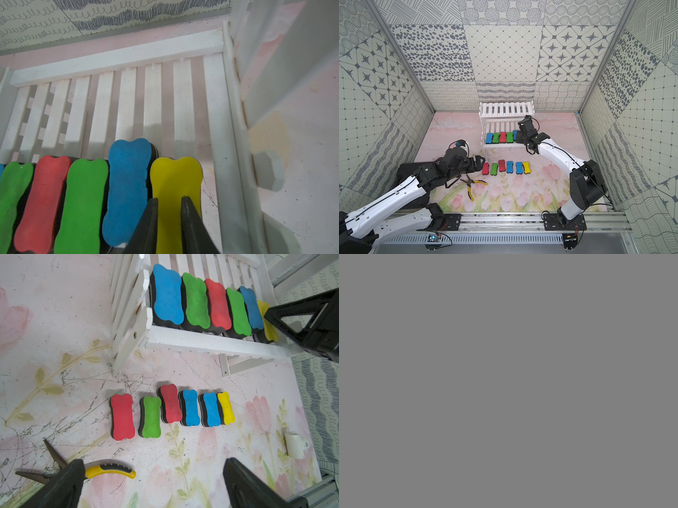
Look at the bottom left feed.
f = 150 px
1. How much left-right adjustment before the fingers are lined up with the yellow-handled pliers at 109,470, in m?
left: 0.069 meters
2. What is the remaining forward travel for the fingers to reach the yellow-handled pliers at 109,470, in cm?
8.6 centimeters
